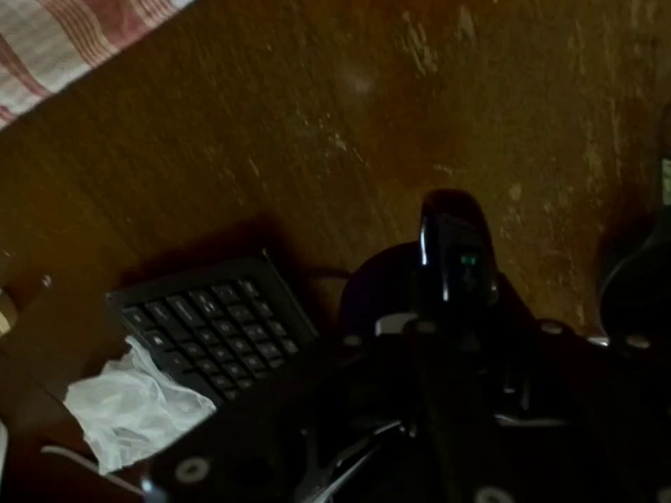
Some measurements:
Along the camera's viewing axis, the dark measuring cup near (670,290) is 13.2 in out.
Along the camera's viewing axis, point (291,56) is 10.8 in out.
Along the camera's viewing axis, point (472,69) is 10.6 in out.
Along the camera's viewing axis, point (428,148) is 11.7 in out.
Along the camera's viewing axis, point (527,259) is 13.2 in out.
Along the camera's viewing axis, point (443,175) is 12.0 in out.
